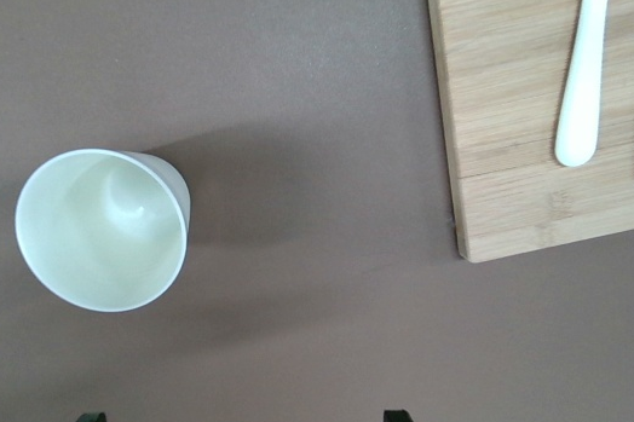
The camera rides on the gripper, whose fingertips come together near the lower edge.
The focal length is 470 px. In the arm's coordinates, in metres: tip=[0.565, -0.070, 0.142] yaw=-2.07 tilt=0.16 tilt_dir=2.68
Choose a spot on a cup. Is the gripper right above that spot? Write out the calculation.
Cup: at (102, 215)
Spot straight below the gripper: (255, 279)
Error right in the image ≈ -0.091 m
Error up in the image ≈ 0.045 m
Image right, in the arm's axes = (cos(yaw), sin(yaw)) = (cos(-2.07), sin(-2.07)) = (-0.479, -0.878)
Image up, in the arm's axes = (-sin(yaw), cos(yaw)) = (0.878, -0.479)
Move = error right * image right + error up * image up = -0.091 * (-0.479, -0.878) + 0.045 * (0.878, -0.479) = (0.083, 0.058) m
Goal = tip + move = (0.565, -0.070) + (0.083, 0.058) = (0.648, -0.012) m
Distance to move = sqrt(0.083^2 + 0.058^2) = 0.101 m
Lined up (within 0.02 m)? 0.101 >= 0.02, so no
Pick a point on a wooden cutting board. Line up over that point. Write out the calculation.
Wooden cutting board: at (503, 11)
Spot straight below the gripper: (255, 279)
Error right in the image ≈ 0.135 m
Error up in the image ≈ 0.155 m
Image right, in the arm's axes = (cos(yaw), sin(yaw)) = (cos(-2.07), sin(-2.07)) = (-0.479, -0.878)
Image up, in the arm's axes = (-sin(yaw), cos(yaw)) = (0.878, -0.479)
Move = error right * image right + error up * image up = 0.135 * (-0.479, -0.878) + 0.155 * (0.878, -0.479) = (0.071, -0.193) m
Goal = tip + move = (0.565, -0.070) + (0.071, -0.193) = (0.636, -0.263) m
Distance to move = sqrt(0.071^2 + (-0.193)^2) = 0.206 m
Lined up to begin with (within 0.02 m)? 0.206 >= 0.02, so no
